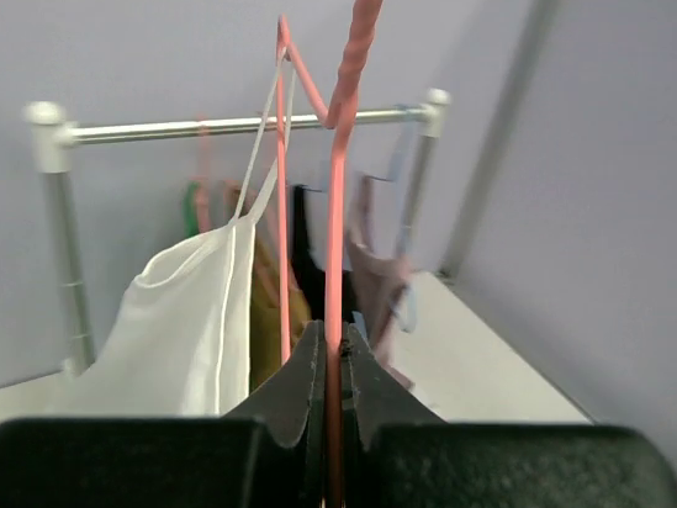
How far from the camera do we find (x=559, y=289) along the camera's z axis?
1.030 metres

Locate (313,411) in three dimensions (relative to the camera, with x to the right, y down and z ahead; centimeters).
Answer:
(-0.4, 2.5, 7.5)

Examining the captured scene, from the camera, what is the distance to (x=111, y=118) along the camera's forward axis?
0.637m

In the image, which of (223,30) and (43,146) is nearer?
(43,146)

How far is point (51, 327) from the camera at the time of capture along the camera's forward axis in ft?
2.584

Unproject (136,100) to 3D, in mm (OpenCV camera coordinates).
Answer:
(-268, -203, 640)

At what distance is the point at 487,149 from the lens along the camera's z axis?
1.080 meters

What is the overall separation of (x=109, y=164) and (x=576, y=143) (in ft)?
2.728

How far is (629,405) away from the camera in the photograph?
0.935 m

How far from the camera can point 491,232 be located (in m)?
1.166

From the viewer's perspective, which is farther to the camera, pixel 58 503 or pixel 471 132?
pixel 471 132

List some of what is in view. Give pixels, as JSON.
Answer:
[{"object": "pink hanger", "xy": [338, 222]}]

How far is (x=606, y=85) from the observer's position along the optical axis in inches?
33.95

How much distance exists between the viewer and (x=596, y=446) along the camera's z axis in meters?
0.032

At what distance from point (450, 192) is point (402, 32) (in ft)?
1.361

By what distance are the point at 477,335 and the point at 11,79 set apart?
92.4 cm

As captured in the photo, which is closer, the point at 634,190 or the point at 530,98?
the point at 634,190

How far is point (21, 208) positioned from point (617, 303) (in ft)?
3.355
